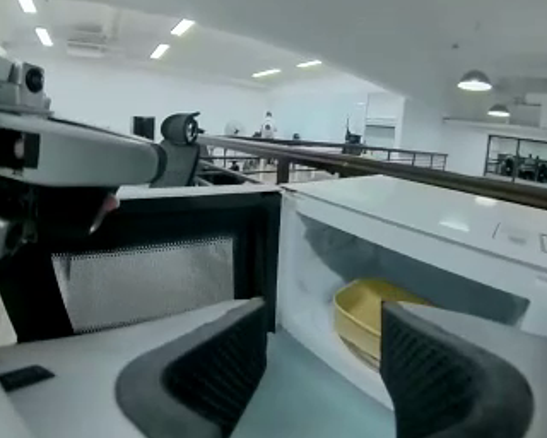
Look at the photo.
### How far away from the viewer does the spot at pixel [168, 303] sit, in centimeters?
33.4 centimeters

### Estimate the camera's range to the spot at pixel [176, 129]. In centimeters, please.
116.9 centimeters

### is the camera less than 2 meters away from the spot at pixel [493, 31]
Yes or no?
no

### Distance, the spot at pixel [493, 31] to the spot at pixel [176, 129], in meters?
4.792 meters

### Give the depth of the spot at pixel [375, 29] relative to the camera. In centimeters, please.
284.3 centimeters

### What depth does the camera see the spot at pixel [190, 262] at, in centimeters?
32.9 centimeters

